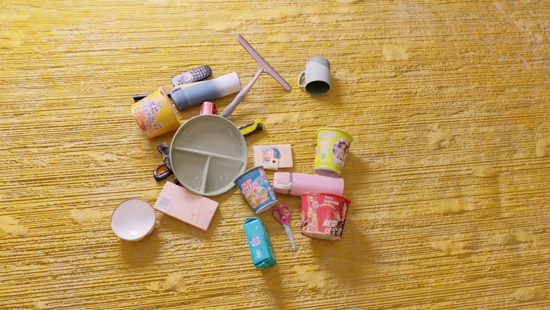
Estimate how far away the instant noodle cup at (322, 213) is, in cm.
105.7
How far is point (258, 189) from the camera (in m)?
1.050
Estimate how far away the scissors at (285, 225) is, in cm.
109.5
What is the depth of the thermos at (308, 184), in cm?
111.8
